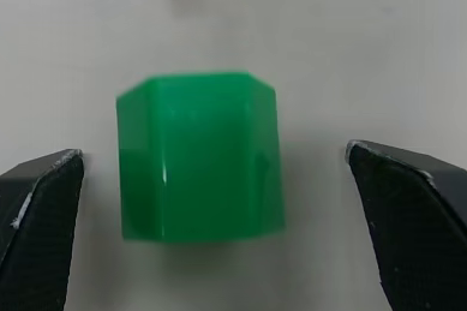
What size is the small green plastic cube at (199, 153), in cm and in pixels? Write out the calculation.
Actual size ≈ 2.9 cm
Opposite edges: (196, 73), (203, 242)
Size in pixels = √((203 - 196)² + (242 - 73)²) = 169 px
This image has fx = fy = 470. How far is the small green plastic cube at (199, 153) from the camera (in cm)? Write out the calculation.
Depth = focal length · actual size / size in pixels = 470 · 2.9 / 169 = 8.1 cm
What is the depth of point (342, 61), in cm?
10.8
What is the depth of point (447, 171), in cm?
7.4
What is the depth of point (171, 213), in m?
0.079
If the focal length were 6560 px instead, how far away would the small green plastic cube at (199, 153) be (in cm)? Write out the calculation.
Depth = focal length · actual size / size in pixels = 6560 · 2.9 / 169 = 112.6 cm
